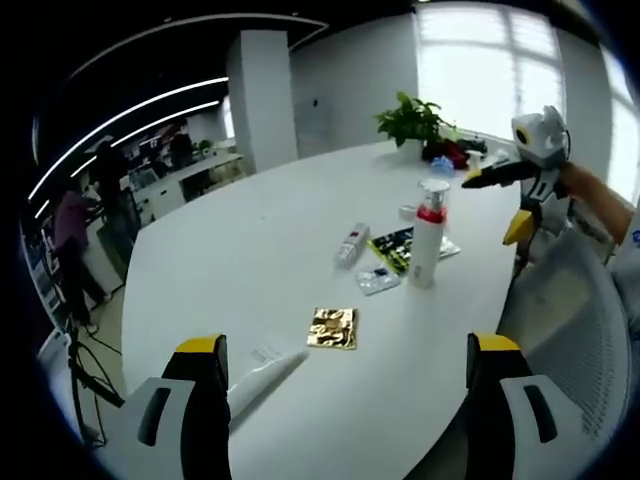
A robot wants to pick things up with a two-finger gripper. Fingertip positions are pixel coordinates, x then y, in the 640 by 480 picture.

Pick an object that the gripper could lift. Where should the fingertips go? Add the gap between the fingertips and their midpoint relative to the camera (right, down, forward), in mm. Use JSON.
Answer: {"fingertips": [[333, 250], [373, 246]], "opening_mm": 79, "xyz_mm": [27, 4, 410]}

